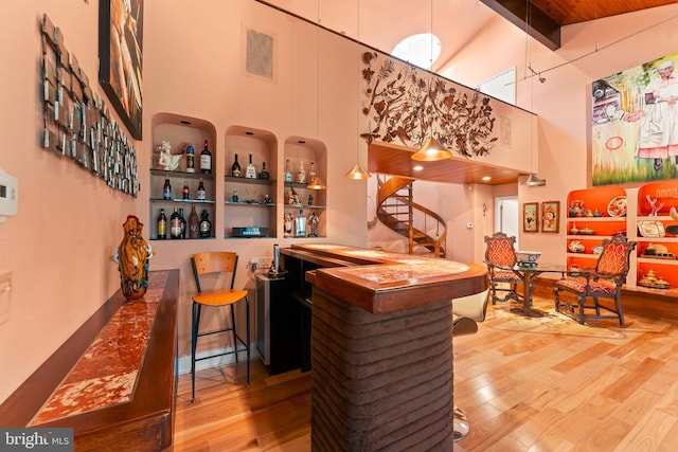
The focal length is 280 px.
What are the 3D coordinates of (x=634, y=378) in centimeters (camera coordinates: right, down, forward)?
(278, 144, 263)

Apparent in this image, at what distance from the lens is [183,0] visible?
2.81m

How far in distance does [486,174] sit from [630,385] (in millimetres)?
4859

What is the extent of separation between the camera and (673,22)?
177 inches

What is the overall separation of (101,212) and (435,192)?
903cm

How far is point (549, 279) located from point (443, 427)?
5640 mm

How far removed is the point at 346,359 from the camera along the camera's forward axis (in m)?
1.21

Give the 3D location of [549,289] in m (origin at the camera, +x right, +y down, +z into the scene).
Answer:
(4.23, 1.28, 5.61)

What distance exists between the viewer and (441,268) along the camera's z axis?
1.56 m

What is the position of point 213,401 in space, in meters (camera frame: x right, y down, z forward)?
(-1.05, 1.48, 2.34)

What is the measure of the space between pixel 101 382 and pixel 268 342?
2188 millimetres

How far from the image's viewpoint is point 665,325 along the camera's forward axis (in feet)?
13.3

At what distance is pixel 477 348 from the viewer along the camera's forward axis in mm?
3285

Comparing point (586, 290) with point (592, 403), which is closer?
point (592, 403)

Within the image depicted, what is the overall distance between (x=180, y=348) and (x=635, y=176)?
24.1ft

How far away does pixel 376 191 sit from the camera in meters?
8.91

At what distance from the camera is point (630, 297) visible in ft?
14.9

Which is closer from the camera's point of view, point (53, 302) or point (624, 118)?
point (53, 302)

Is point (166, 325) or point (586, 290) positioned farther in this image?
point (586, 290)

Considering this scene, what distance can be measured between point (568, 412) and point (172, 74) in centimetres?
453

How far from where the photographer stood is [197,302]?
8.16ft

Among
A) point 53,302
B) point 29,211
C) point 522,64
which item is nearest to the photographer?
point 29,211

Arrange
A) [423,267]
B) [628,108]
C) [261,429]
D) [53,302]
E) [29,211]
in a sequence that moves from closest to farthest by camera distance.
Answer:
1. [29,211]
2. [53,302]
3. [423,267]
4. [261,429]
5. [628,108]
